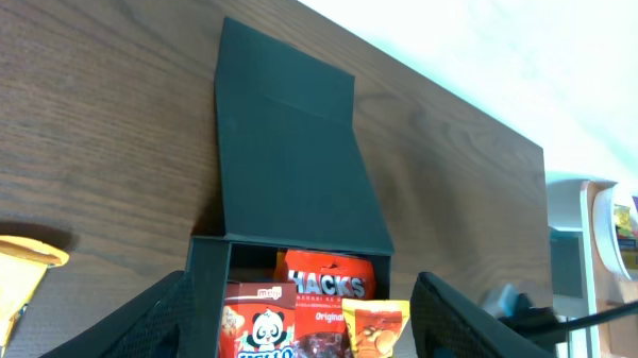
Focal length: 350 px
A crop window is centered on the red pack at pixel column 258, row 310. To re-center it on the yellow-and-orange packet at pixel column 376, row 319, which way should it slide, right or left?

right

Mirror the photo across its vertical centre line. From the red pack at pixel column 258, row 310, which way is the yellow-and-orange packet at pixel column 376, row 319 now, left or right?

left

